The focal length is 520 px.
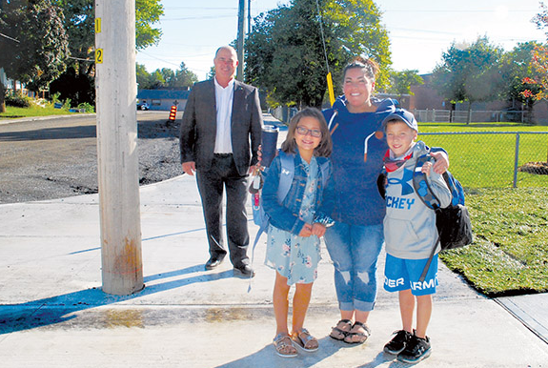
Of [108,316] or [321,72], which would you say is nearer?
[108,316]

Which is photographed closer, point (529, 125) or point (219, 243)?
point (219, 243)

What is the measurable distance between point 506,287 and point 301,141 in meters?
2.28

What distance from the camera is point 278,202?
10.6 ft

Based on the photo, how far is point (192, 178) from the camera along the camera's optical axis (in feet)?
33.2

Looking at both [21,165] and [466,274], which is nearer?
[466,274]

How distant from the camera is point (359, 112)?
3299mm

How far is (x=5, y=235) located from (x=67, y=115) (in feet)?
140

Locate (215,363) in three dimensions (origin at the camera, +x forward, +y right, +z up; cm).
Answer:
(311, -34, -105)

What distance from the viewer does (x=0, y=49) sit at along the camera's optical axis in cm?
3840

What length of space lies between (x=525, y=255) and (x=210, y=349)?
3.32 meters

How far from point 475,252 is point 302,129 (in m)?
2.95

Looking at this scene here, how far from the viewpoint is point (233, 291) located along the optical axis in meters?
4.25

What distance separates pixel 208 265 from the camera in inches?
188

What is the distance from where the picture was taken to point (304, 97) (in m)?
30.2

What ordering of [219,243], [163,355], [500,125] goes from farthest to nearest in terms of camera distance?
[500,125] → [219,243] → [163,355]

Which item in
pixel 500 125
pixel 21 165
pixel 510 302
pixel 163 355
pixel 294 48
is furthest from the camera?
pixel 500 125

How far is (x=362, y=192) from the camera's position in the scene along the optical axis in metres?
3.22

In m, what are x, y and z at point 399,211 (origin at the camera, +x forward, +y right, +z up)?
(3.07, 0.76, -0.16)

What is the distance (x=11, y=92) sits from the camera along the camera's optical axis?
48.3m

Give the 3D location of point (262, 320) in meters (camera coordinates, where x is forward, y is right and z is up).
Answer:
(3.70, -0.08, -0.96)

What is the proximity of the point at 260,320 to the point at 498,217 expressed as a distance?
13.9ft

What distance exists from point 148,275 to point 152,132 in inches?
877
